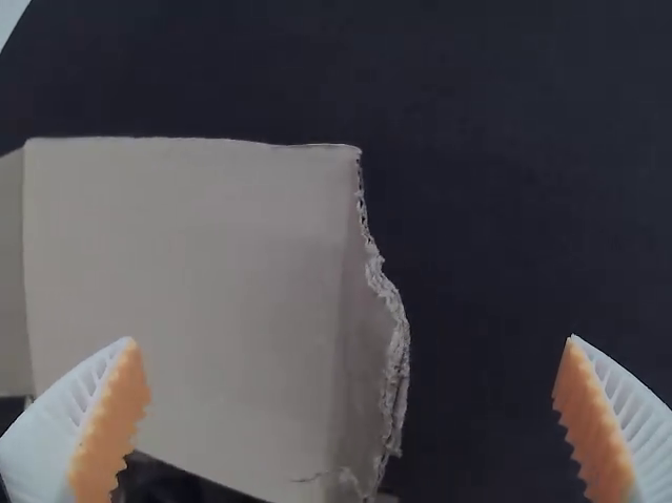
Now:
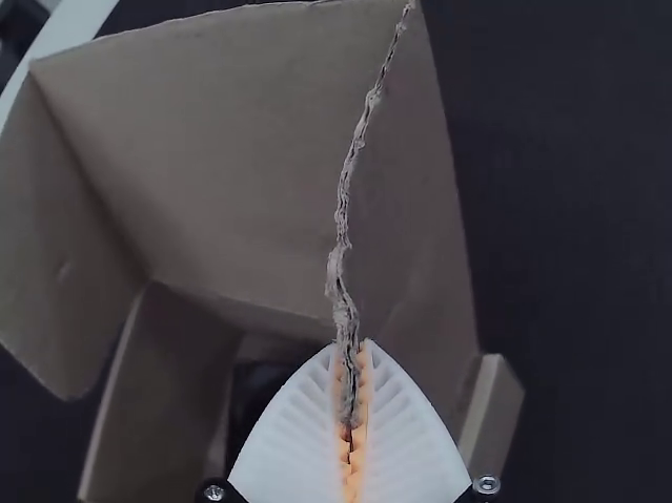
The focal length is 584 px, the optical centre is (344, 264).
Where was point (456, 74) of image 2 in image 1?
[339, 126]
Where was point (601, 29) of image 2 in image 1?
[511, 65]
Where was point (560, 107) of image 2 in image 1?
[453, 170]
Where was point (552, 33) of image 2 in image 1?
[453, 70]
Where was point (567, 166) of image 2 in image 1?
[456, 246]
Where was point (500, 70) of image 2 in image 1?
[387, 122]
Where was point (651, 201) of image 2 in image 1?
[551, 289]
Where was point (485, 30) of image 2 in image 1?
[375, 68]
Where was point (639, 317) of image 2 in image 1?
[526, 423]
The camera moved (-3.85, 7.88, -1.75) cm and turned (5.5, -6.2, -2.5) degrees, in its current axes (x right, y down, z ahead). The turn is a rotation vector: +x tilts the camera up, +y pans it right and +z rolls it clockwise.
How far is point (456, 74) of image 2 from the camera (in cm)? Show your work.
In image 1: (339, 126)
Lens distortion: too large to triangulate
Depth by eye: about 36.7 cm
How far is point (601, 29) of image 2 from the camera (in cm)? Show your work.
In image 1: (511, 65)
Lens distortion: too large to triangulate
Depth by eye: about 33.4 cm
